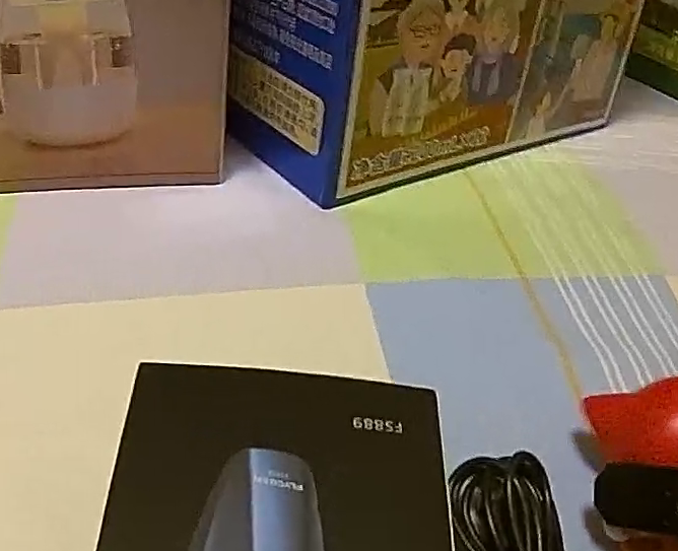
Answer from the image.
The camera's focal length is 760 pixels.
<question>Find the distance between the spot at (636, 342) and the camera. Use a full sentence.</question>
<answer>The picture puts the spot at (636, 342) at a depth of 289 millimeters.</answer>
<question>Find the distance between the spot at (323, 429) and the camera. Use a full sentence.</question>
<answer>The picture puts the spot at (323, 429) at a depth of 148 millimeters.</answer>
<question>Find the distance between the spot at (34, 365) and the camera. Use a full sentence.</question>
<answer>The picture puts the spot at (34, 365) at a depth of 239 millimeters.</answer>
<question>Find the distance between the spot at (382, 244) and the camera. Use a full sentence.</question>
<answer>The picture puts the spot at (382, 244) at a depth of 314 millimeters.</answer>
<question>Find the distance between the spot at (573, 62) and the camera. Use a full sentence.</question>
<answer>The picture puts the spot at (573, 62) at a depth of 381 millimeters.</answer>
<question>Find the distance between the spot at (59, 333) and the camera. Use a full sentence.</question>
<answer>The picture puts the spot at (59, 333) at a depth of 252 millimeters.</answer>
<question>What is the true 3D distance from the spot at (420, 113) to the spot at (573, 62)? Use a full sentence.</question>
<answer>The actual distance between the spot at (420, 113) and the spot at (573, 62) is close to 111 millimeters.</answer>
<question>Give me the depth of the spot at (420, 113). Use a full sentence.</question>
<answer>From the viewpoint of this photo, the spot at (420, 113) is 330 millimeters away.</answer>
